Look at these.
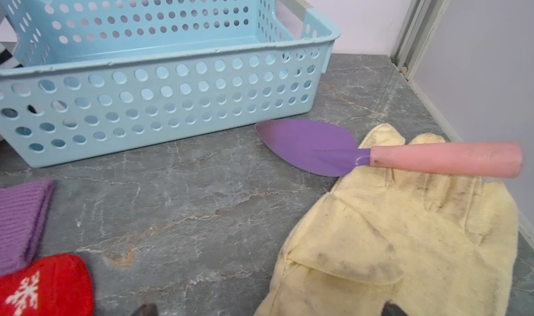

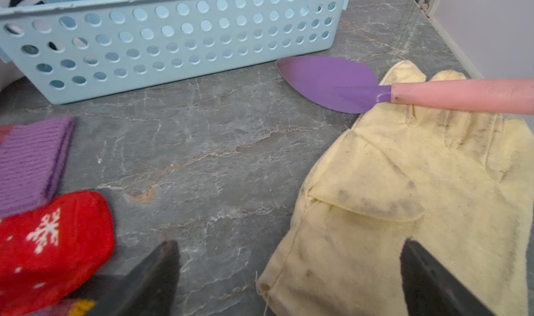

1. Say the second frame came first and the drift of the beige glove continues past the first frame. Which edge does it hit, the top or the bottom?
the bottom
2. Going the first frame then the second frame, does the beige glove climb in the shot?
yes
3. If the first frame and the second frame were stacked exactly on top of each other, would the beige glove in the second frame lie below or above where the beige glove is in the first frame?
above
